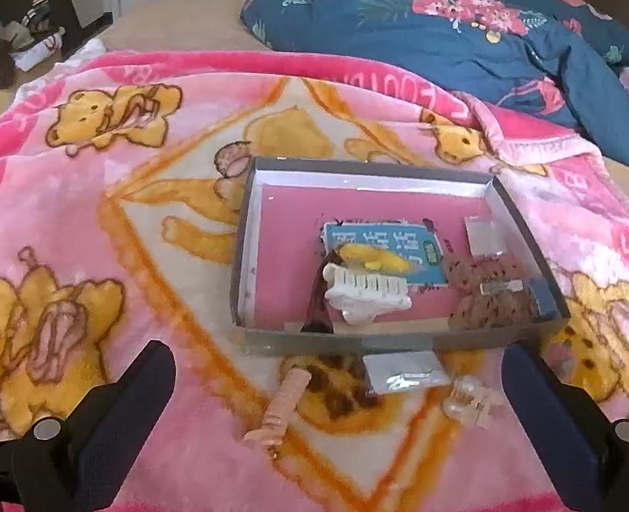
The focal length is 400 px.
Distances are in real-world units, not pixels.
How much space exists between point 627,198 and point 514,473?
556 millimetres

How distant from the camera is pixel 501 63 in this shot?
62.2cm

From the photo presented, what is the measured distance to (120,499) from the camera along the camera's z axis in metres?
0.206

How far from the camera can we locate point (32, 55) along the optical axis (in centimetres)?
119.4

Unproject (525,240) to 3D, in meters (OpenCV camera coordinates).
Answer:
(0.234, -0.016, 0.406)

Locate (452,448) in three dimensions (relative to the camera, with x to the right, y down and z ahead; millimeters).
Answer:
(102, 147, 268)

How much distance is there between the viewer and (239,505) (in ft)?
0.744

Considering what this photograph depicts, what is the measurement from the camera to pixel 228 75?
2.014 ft

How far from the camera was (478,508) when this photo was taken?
23.3 centimetres

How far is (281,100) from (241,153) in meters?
0.159

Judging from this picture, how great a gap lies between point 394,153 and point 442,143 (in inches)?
3.30

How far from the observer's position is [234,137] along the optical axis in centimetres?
53.1

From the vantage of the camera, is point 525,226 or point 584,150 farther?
point 584,150

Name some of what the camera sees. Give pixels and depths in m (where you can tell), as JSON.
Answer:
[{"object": "pink teddy-bear blanket", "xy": [9, 223], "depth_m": 0.365}, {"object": "shallow grey cardboard box", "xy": [241, 236], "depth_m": 0.365}, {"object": "peach spiral hair tie", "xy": [281, 404]}, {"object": "tray", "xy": [264, 335], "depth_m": 0.293}, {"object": "clear packet", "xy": [405, 372]}]

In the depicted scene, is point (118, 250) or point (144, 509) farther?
point (118, 250)

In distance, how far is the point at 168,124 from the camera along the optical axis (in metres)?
0.538

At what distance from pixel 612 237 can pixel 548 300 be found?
0.226 m

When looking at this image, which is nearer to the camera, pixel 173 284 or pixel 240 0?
pixel 173 284
